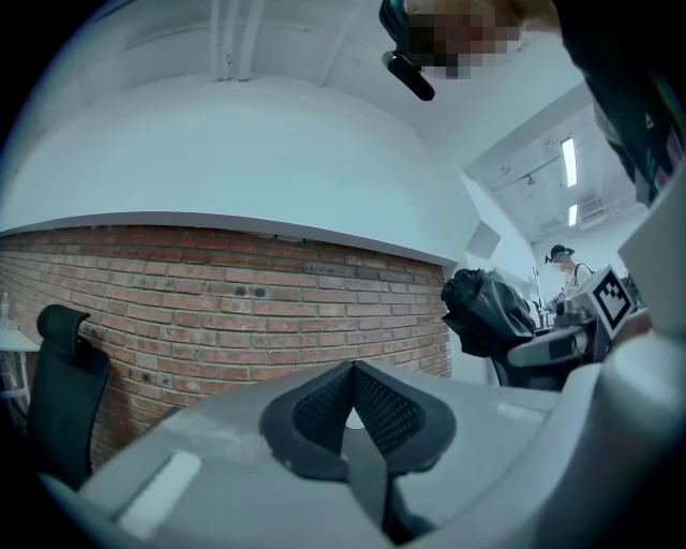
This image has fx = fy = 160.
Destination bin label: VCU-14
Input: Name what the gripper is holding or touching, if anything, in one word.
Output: Nothing
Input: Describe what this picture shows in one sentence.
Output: A fisheye view from a gripper shows its dark jaws over a grey surface, with a brick wall, a black chair and a person in a dark cap in the background.
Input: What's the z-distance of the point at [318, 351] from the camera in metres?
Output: Approx. 0.573 m.
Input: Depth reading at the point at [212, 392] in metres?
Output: Approx. 0.387 m.
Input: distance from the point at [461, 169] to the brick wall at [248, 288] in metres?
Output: Approx. 1.486 m.
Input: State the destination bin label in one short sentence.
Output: The destination bin label is VCU-14.
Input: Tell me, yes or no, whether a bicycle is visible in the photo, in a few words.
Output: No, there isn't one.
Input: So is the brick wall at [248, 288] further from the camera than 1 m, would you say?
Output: No.
